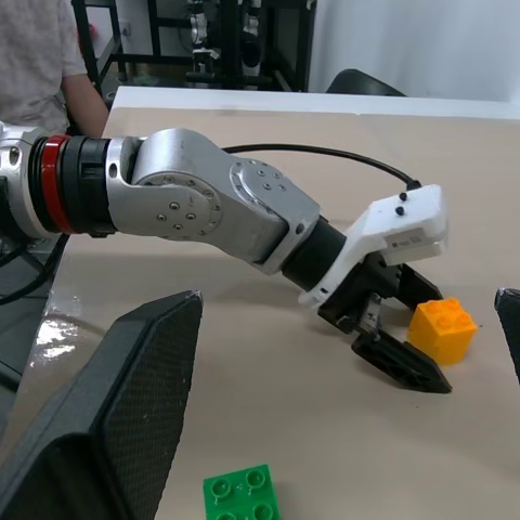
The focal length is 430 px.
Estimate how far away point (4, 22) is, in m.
0.829
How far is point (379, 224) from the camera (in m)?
0.265
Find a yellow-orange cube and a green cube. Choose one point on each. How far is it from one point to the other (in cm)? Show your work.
Yellow-orange cube: pixel (442, 329), depth ≈ 28.2 cm
Green cube: pixel (241, 495), depth ≈ 18.7 cm
Offset across the image ≈ 13.2 cm
Depth offset = 28.2 − 18.7 = 9.5 cm
Straight-line distance = √(offset across the image² + depth offset²) = √(13.2² + 9.5²) = 16.3 cm
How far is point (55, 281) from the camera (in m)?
0.331
